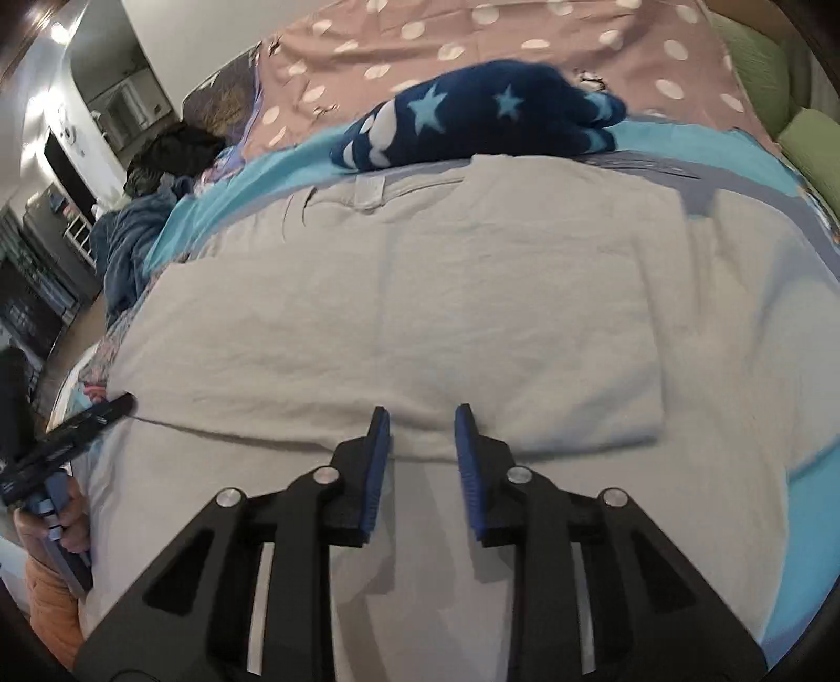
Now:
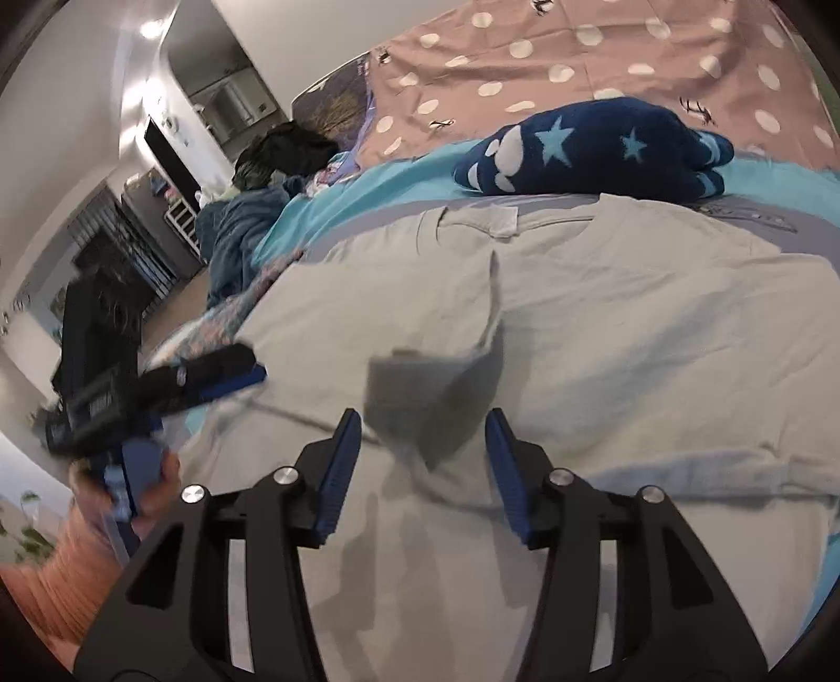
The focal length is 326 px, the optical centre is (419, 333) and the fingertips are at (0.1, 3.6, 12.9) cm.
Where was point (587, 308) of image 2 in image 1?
[455, 269]
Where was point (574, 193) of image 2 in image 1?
[448, 160]
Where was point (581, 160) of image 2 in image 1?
[455, 124]
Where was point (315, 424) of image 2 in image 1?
[197, 430]
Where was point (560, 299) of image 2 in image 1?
[426, 262]
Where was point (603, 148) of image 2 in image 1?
[477, 110]
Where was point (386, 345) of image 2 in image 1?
[253, 338]
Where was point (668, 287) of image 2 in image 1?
[547, 238]
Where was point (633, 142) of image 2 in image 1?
[508, 99]
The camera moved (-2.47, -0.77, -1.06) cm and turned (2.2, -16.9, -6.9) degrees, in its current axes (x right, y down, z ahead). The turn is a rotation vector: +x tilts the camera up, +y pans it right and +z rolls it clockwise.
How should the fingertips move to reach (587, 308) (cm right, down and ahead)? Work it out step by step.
Match in image 1: (455, 269)
Lens distortion: too large to triangulate
Estimated depth ~ 16.1 cm
Right of the camera ~ 9.2 cm
Down from the camera ~ -1.4 cm
From the fingertips = (right, down, depth) - fingertips = (9.2, -1.4, 16.1) - (0.1, 3.6, 12.9) = (9.1, -5.0, 3.2) cm
If I closed now, would that point be between the fingertips? no
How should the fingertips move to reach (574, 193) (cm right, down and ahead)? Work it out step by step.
Match in image 1: (448, 160)
Lens distortion: too large to triangulate
Estimated depth ~ 26.4 cm
Right of the camera ~ 14.7 cm
Down from the camera ~ -13.4 cm
From the fingertips = (right, down, depth) - fingertips = (14.7, -13.4, 26.4) - (0.1, 3.6, 12.9) = (14.6, -17.0, 13.5) cm
If I closed now, would that point be between the fingertips? no
